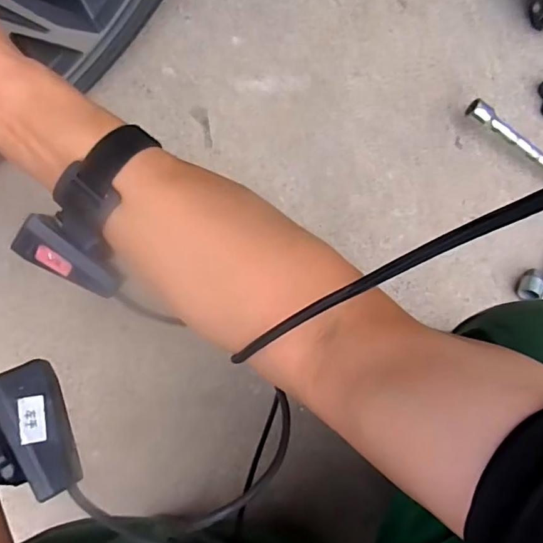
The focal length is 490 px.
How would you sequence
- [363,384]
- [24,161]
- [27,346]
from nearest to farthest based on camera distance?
[363,384], [24,161], [27,346]

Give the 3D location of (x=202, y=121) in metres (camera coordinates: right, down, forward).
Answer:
(-0.083, -0.183, 0.602)

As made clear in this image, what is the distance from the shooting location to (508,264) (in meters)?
0.649

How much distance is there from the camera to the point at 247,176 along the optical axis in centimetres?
59.8

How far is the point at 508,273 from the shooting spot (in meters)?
0.650

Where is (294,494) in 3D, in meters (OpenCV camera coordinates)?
(0.031, 0.293, 0.633)

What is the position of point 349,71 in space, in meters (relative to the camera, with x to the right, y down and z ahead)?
(0.100, -0.255, 0.621)

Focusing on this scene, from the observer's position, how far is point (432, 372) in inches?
8.30

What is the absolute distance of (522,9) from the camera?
0.628 metres

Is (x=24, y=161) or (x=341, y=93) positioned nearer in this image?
(x=24, y=161)

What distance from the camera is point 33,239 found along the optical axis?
1.032 feet

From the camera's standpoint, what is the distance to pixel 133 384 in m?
0.594

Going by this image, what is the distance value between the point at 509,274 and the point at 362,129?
279mm

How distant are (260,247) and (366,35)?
1.550 ft

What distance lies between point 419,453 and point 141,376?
45.6 centimetres

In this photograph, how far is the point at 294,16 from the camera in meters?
0.612

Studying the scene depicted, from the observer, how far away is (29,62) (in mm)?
294

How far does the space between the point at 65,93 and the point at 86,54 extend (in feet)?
0.802

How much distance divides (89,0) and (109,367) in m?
0.390

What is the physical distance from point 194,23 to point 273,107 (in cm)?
13.7

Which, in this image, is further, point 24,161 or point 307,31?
point 307,31

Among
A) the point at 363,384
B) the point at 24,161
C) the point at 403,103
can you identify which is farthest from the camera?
the point at 403,103

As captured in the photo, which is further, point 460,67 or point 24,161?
point 460,67
